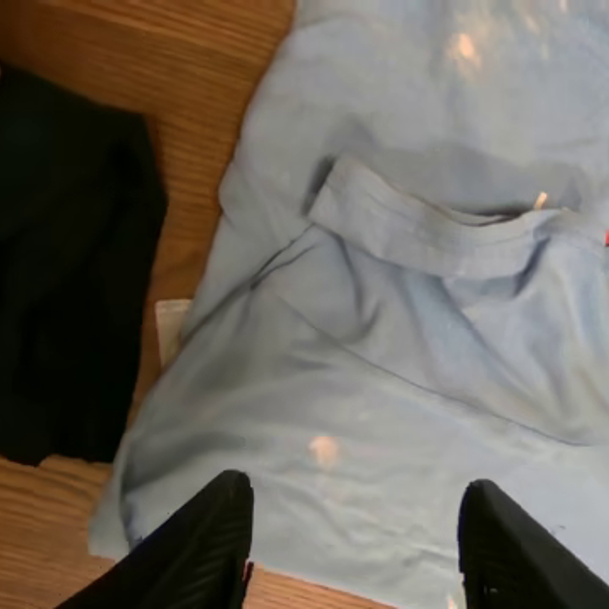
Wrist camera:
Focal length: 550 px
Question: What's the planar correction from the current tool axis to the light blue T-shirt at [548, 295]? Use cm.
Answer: To line the gripper up with the light blue T-shirt at [548, 295] in its own frame, it should move 9.7 centimeters right and 4.6 centimeters down.

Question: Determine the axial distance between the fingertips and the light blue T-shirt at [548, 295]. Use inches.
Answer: To be level with the light blue T-shirt at [548, 295], the gripper must still advance 7.2 inches.

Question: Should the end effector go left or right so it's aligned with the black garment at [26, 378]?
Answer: Measured against the claw, the black garment at [26, 378] lies left.

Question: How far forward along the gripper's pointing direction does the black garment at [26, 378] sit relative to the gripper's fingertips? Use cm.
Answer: The fingertips would draw even with the black garment at [26, 378] after a forward move of 13.3 centimeters.

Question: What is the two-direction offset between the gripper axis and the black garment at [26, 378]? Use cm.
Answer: The alignment correction needed for the black garment at [26, 378] in the tool frame is 14.8 centimeters left and 6.4 centimeters down.

